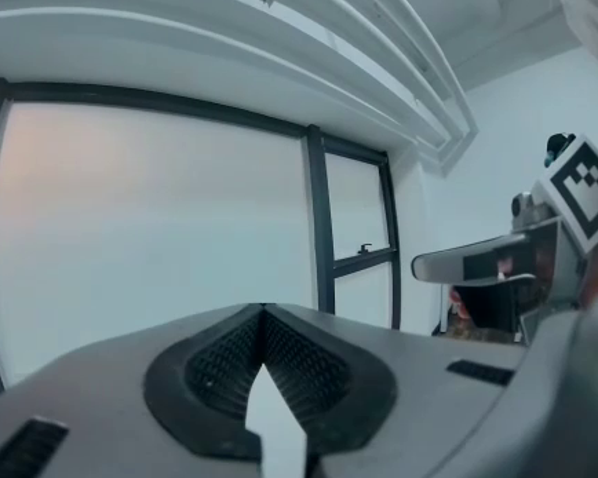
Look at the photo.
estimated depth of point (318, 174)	122.5 centimeters
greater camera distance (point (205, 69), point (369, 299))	point (369, 299)
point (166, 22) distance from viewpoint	40.1 centimeters
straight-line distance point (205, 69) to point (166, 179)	49.0 centimeters
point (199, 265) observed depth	83.3 centimeters
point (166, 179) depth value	73.0 centimeters
